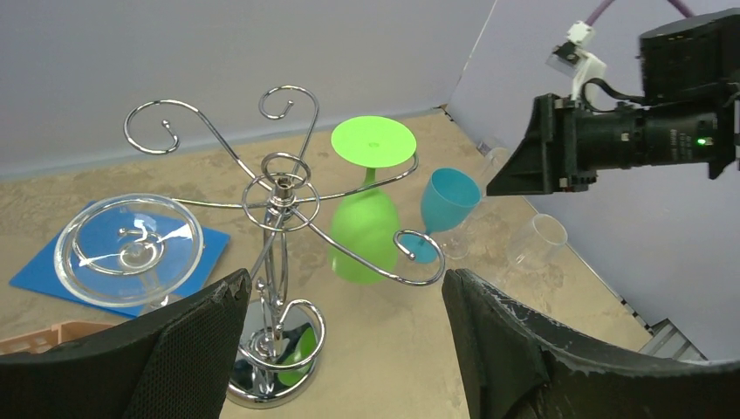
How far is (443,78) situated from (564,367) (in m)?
1.012

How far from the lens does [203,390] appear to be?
10.7 cm

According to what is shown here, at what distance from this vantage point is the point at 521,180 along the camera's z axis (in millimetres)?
410

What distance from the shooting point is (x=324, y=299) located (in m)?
0.589

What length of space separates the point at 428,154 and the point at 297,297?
48.5 centimetres

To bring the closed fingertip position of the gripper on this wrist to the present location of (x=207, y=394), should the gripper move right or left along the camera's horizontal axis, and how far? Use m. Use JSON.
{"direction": "left", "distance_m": 0.042}

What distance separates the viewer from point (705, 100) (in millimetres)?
304

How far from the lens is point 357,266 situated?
0.402m

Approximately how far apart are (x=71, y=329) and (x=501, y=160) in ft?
2.096

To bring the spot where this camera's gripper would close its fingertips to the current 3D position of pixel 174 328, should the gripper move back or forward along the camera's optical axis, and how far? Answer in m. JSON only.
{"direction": "back", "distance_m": 0.058}

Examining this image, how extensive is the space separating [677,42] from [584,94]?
91 millimetres

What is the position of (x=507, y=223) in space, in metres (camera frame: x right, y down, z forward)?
(0.287, 0.021, 0.816)

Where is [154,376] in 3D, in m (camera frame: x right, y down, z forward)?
(-0.050, 0.036, 0.083)

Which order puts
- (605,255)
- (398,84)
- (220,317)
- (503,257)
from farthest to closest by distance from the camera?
(398,84)
(605,255)
(503,257)
(220,317)

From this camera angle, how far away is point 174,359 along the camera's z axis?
91 mm

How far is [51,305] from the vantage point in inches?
18.94

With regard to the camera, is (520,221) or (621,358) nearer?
(621,358)

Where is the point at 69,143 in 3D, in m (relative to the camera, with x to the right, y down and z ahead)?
(-0.501, -0.114, 0.607)

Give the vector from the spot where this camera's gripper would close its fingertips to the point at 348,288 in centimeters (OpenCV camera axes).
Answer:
(-3.6, 9.8, 46.5)

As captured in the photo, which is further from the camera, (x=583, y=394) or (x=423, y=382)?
(x=423, y=382)

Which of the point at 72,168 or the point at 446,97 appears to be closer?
the point at 72,168

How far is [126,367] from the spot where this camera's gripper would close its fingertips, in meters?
0.086

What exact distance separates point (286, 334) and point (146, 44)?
479 mm

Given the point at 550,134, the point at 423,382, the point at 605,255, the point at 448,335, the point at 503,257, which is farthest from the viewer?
the point at 605,255

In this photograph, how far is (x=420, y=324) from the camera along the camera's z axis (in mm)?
604

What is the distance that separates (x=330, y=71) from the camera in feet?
2.552

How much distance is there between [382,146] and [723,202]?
0.648 m
